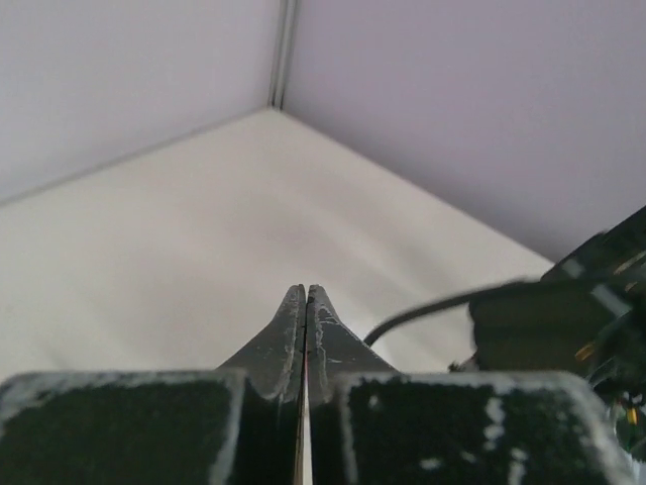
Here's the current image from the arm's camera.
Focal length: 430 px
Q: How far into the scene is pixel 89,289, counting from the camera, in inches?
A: 20.6 inches
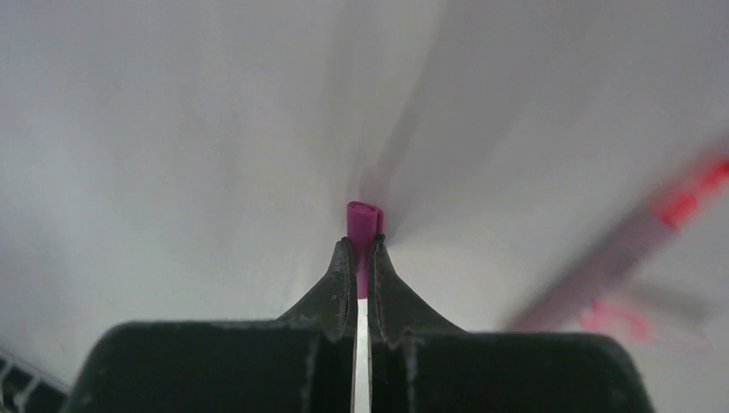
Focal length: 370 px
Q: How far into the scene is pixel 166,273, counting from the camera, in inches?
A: 7.9 inches
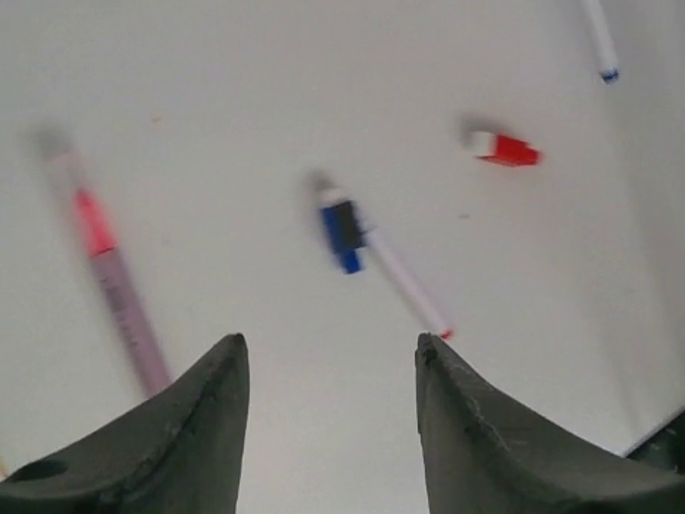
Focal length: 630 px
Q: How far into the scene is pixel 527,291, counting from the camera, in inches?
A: 13.9 inches
